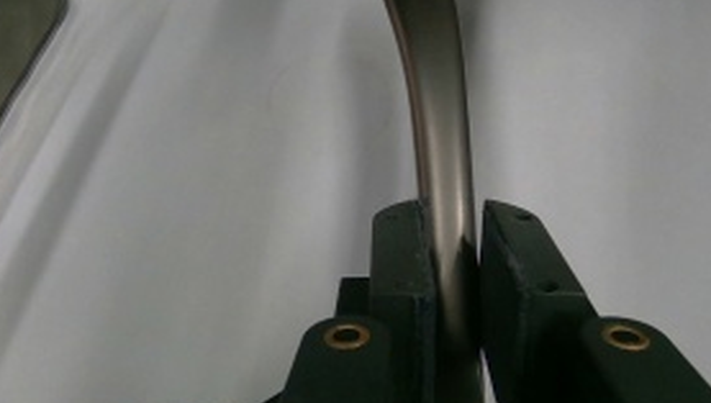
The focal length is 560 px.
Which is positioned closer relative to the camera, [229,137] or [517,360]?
[517,360]

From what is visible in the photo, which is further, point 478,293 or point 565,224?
point 565,224

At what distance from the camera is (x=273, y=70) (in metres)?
0.186

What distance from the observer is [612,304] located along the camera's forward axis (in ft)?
0.483

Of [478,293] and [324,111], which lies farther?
[324,111]

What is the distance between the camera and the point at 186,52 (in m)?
0.189

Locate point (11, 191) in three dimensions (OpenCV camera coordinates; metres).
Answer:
(-0.096, -0.003, 0.165)

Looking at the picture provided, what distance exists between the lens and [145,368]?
0.141 m

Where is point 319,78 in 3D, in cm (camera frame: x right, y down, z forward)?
(-1.1, -4.0, 18.4)

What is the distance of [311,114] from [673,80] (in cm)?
12.4

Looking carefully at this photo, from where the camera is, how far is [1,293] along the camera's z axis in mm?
151

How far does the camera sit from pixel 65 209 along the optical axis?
0.162 metres

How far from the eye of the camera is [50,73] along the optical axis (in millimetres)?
185

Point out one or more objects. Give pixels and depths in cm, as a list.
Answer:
- metal handle [432,98]: 11.0 cm

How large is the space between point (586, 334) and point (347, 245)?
96 millimetres

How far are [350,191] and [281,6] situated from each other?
0.078 meters

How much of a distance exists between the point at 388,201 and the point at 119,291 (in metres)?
0.076

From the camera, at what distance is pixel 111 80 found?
0.184 metres
